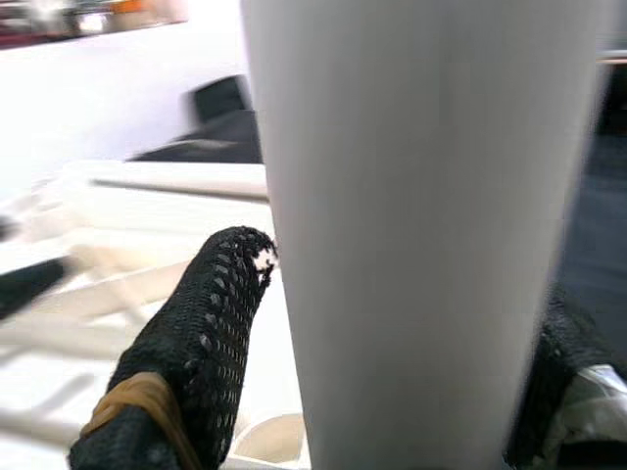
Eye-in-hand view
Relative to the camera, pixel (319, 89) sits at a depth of 45 mm.
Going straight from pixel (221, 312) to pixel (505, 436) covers 49 mm.
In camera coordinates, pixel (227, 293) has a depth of 71 mm.
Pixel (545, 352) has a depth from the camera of 60 mm.
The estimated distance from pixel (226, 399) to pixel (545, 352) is 50 mm.
